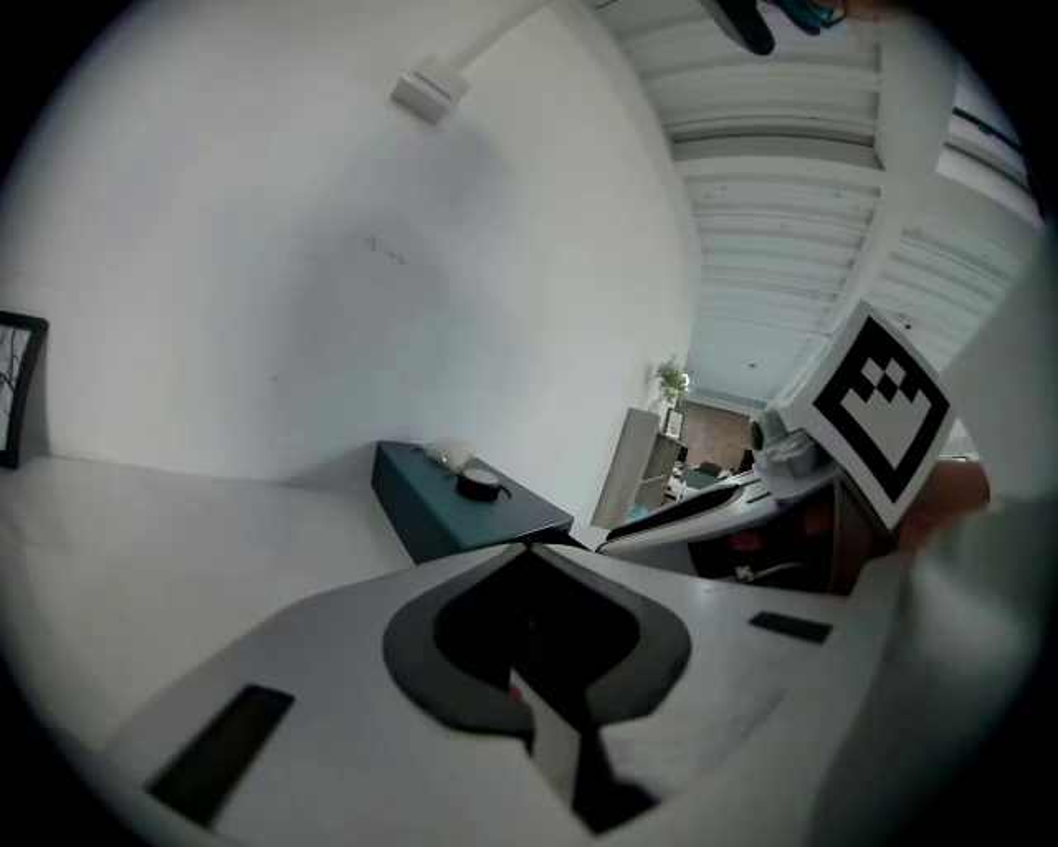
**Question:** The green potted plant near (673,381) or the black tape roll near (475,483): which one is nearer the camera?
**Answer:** The black tape roll

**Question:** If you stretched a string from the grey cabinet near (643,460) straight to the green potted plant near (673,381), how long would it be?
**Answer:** 0.348 m

